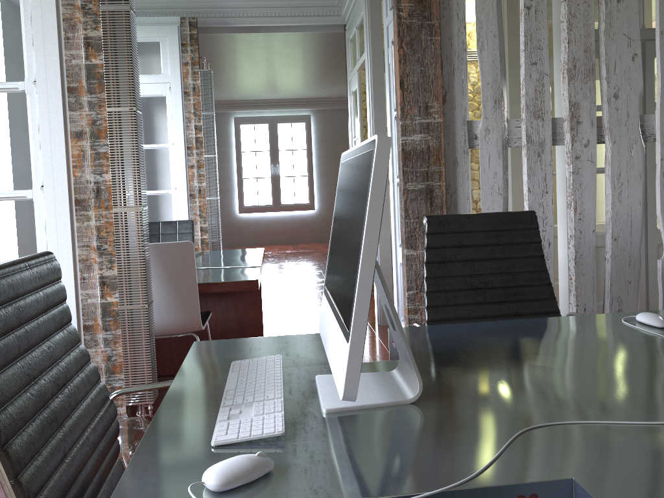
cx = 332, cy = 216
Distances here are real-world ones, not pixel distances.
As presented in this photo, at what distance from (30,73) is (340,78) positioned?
791 cm

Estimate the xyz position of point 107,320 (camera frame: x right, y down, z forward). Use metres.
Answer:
(-0.91, 0.42, 2.33)

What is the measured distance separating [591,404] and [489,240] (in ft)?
3.55

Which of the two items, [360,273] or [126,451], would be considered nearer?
[360,273]

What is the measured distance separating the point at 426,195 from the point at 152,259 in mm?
1309

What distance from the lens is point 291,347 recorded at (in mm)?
1477

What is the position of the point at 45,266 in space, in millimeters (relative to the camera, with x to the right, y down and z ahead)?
(-615, 106, 1231)

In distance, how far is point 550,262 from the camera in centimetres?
246

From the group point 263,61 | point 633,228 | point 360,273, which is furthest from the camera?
point 263,61

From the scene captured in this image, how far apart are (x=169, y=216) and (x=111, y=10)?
3.67 m

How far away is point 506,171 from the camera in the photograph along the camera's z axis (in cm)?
243

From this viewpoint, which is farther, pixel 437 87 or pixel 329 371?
pixel 437 87

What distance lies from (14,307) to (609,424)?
106 cm

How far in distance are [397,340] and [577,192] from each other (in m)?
1.63

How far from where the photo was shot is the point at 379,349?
158 inches

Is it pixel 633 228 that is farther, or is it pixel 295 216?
pixel 295 216

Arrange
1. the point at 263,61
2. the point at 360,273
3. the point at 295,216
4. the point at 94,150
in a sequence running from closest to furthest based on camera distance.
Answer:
the point at 360,273
the point at 94,150
the point at 263,61
the point at 295,216

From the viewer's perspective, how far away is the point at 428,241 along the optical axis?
2.05m

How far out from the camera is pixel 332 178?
477 inches

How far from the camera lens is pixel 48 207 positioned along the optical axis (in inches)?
90.6

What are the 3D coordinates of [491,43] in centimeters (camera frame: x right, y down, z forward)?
(66, -72, 239)

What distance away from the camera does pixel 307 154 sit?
1193 cm

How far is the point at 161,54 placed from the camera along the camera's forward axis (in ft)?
17.5
